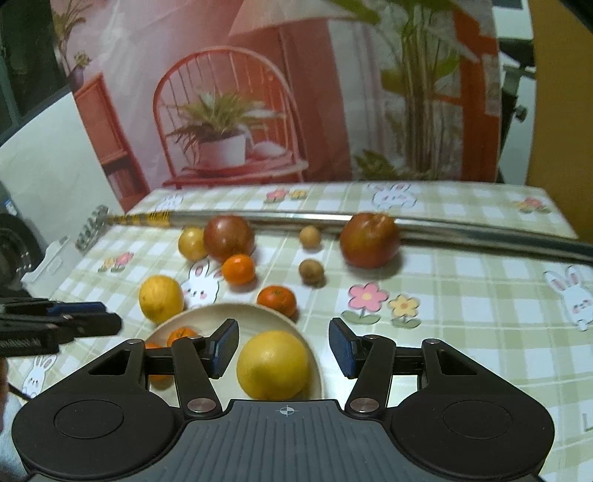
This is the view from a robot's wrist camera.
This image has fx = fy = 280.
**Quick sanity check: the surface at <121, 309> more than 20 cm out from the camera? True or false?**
True

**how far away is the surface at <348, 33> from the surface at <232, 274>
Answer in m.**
Around 0.553 m

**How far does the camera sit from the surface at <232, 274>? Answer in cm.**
Around 32.4 cm

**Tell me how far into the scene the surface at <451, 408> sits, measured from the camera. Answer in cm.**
Around 4.9 cm

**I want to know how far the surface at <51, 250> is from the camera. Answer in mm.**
Around 1039 mm

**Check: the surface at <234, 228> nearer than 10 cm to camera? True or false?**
False

